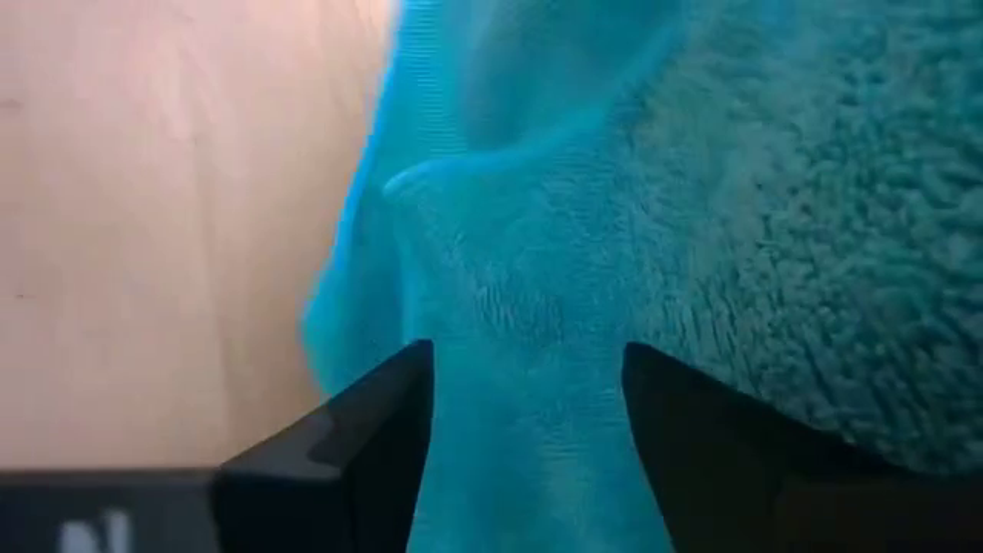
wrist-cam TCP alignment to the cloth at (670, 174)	right: 0.028 m / up: 0.039 m
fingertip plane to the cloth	0.013 m
